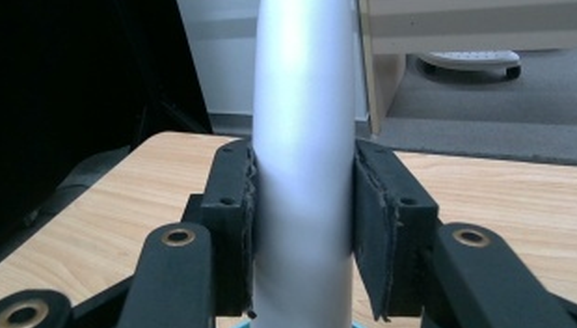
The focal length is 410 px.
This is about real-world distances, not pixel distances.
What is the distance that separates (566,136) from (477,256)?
5.233ft

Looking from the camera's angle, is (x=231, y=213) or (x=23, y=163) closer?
(x=231, y=213)

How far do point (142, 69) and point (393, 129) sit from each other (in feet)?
3.16

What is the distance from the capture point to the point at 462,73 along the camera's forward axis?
6.196 ft

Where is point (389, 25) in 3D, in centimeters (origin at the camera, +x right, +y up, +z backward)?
(33.4, 45.9, -133.6)

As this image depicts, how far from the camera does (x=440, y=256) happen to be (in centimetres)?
7.0

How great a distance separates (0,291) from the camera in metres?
0.37

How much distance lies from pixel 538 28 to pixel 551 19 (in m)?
0.04

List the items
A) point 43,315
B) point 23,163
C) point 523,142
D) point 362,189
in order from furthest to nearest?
1. point 523,142
2. point 23,163
3. point 362,189
4. point 43,315

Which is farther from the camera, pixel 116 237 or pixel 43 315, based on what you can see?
pixel 116 237

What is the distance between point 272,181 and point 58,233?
0.42 metres

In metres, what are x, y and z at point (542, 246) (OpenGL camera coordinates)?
(0.187, -0.061, -0.309)

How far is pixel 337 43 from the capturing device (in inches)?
3.60

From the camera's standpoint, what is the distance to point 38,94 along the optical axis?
1111 millimetres

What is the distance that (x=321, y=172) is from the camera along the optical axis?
0.09 meters

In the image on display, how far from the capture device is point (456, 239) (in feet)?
0.23

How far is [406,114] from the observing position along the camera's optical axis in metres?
1.68

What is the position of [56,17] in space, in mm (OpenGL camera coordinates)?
(-673, 425, -1118)

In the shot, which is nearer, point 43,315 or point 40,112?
point 43,315

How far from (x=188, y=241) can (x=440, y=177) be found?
14.22 inches

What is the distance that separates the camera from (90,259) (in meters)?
0.38

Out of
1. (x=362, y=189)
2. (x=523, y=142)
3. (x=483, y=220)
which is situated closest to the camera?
(x=362, y=189)
